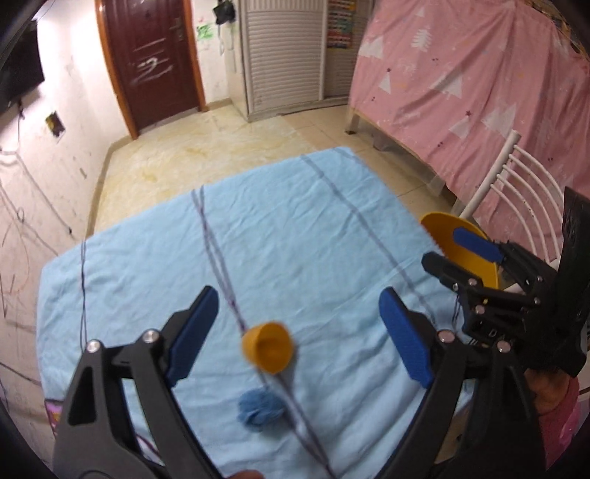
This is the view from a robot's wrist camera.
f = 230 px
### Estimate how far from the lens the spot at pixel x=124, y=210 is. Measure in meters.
1.255

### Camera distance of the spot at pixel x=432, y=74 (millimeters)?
894

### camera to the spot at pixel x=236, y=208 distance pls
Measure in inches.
10.5

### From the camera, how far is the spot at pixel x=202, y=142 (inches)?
66.6

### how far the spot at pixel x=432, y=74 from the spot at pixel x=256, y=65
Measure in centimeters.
131.4

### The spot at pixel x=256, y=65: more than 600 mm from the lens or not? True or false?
True.

